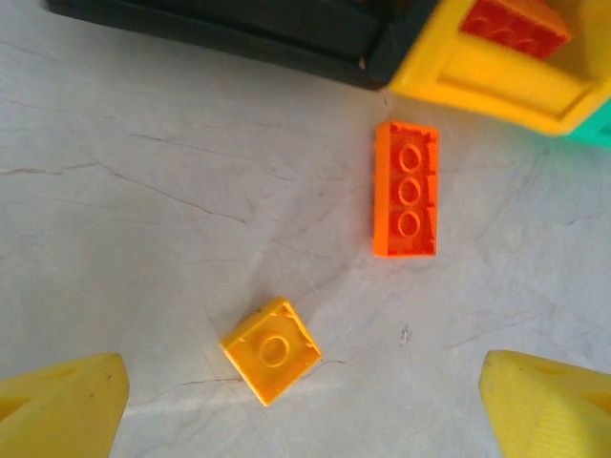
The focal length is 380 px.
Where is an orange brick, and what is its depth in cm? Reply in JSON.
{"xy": [406, 147], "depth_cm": 17.9}
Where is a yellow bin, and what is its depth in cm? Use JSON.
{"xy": [456, 69], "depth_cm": 15.3}
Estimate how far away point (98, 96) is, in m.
0.135
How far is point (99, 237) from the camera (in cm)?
13.6
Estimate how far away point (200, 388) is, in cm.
15.3
